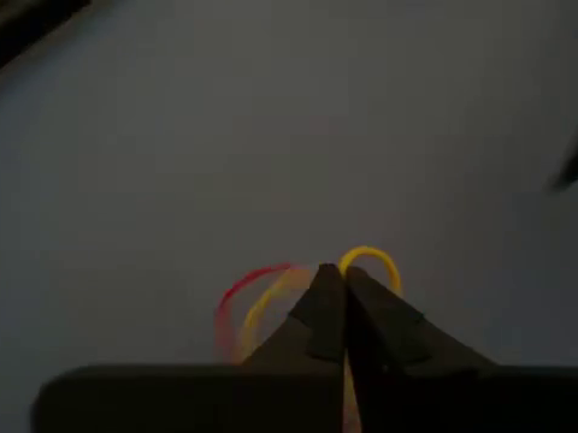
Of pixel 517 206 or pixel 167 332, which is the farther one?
pixel 517 206

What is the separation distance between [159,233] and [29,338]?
0.194 ft

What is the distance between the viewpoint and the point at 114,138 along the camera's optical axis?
19.2 centimetres

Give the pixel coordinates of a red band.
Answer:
(240, 304)

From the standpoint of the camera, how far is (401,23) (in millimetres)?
260

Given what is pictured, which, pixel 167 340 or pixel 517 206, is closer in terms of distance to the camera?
pixel 167 340

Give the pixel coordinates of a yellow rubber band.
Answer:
(367,257)

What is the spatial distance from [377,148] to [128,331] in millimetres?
145

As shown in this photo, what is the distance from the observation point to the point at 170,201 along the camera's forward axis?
0.179 meters

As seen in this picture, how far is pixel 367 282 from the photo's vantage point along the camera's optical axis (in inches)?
3.71

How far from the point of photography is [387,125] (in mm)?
214

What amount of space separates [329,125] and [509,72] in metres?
0.138

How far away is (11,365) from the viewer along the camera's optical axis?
0.141m

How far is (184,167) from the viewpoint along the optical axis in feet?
0.616

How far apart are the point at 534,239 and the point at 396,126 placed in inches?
3.64

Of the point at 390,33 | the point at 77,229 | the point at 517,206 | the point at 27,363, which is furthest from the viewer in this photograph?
the point at 390,33

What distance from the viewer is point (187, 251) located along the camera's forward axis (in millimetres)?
168

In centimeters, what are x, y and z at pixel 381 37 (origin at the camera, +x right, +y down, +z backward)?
(6.0, -11.6, -25.0)

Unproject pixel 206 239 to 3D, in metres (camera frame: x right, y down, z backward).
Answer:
(-0.035, 0.010, -0.171)
